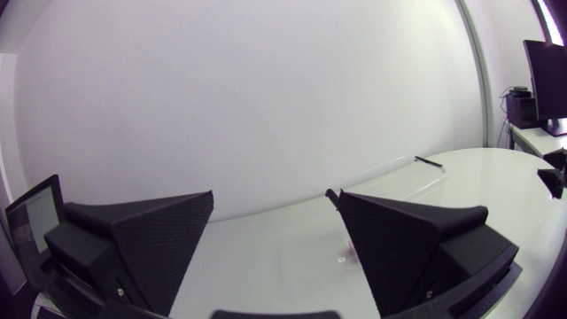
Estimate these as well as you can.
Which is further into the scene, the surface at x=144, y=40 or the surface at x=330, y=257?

surface at x=144, y=40

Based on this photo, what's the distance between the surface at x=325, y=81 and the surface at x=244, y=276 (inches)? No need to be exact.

28

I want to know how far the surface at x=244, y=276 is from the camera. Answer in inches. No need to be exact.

18

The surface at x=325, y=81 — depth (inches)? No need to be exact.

29

